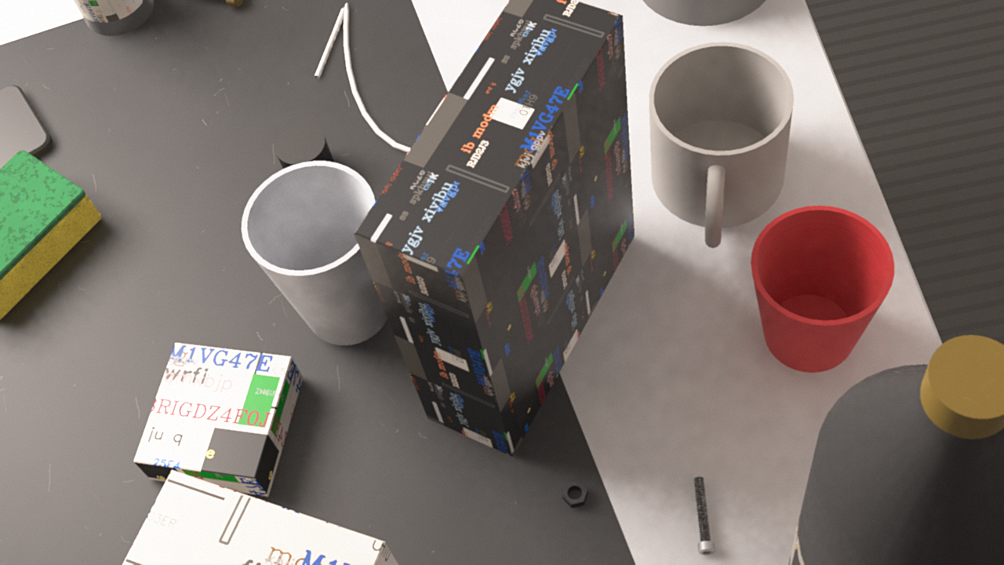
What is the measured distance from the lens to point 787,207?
820 mm

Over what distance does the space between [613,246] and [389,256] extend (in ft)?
0.73

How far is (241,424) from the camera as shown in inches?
29.70

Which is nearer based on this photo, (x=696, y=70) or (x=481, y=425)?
(x=481, y=425)

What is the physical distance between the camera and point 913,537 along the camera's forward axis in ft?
1.49

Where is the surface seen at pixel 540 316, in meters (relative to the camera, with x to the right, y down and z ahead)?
(0.021, 0.019, 0.704)

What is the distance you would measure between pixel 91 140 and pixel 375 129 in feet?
0.68

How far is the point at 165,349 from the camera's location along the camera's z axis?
0.82m

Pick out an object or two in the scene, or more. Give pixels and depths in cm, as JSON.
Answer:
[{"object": "box", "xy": [220, 417], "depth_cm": 75.8}]

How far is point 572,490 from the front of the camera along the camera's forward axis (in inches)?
29.11

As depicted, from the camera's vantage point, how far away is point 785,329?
71.2 centimetres

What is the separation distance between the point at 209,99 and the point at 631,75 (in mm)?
302

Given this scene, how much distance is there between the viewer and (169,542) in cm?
67.3

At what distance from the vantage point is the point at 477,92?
0.63 m

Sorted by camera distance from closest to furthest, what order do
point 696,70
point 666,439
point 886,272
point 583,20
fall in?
point 583,20
point 886,272
point 666,439
point 696,70

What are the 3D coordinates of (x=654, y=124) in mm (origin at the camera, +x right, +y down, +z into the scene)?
(92, -95, 773)

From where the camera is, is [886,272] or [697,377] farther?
[697,377]

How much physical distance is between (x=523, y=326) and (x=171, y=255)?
0.29 m
